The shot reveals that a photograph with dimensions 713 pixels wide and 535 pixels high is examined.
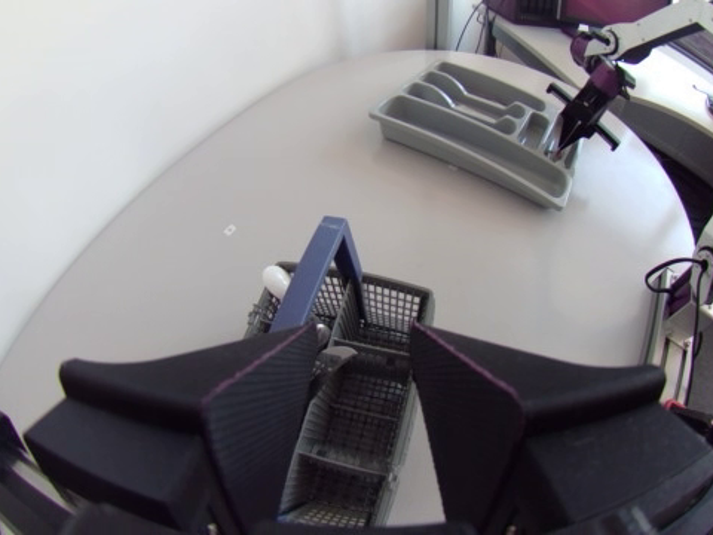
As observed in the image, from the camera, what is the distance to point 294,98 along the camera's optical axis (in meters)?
0.69

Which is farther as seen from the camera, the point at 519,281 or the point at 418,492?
the point at 519,281

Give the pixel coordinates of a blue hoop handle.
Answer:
[320, 268]

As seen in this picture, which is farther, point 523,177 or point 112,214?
point 112,214

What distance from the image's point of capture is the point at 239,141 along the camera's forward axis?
24.53 inches

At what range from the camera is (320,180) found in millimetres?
537

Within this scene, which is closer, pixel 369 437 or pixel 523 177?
pixel 369 437

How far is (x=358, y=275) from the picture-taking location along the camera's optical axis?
289 millimetres

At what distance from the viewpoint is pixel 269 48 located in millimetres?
653

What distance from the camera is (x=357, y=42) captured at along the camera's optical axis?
0.87 metres

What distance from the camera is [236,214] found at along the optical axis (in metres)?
0.52

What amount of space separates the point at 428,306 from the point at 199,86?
2.088 ft

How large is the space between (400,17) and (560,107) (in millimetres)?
688

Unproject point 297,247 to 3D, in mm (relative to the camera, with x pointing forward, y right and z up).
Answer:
(470, -83, 28)

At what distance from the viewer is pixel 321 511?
267mm

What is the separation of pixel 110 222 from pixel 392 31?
1.05m

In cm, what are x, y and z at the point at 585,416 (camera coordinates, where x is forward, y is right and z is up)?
(3.9, 3.4, -2.3)

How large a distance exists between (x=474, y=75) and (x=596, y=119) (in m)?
0.30
